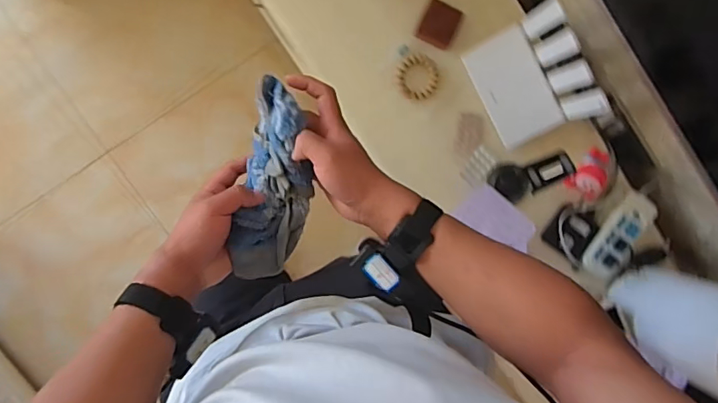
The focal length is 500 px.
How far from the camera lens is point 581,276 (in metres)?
1.103

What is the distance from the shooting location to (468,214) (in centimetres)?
107.9

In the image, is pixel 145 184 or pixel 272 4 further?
pixel 145 184

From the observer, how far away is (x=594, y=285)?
43.33 inches

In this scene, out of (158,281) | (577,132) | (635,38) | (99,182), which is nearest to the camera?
(158,281)

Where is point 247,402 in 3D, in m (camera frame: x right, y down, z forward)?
(-0.085, 0.153, 0.383)

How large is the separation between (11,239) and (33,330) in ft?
0.880

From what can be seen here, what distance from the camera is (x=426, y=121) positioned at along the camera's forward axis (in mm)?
1080

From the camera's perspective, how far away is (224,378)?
427 mm

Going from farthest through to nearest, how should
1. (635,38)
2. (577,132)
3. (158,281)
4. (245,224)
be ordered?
(577,132)
(635,38)
(245,224)
(158,281)

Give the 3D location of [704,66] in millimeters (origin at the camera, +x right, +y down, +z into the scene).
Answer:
(778, -304, 1134)

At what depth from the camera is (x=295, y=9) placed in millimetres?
1033

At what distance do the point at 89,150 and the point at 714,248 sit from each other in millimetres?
1627

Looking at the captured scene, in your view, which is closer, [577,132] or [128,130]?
[577,132]

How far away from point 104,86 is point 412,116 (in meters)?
0.954

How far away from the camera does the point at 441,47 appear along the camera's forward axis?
105.8 centimetres

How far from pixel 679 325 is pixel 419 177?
561 mm

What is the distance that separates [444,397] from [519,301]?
0.153m

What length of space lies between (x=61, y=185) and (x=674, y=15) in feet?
5.385

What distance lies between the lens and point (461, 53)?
106.0cm

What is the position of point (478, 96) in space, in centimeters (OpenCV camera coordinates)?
(25.5, -22.4, 107.7)

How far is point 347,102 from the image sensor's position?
1079 mm

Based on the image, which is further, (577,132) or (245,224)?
(577,132)
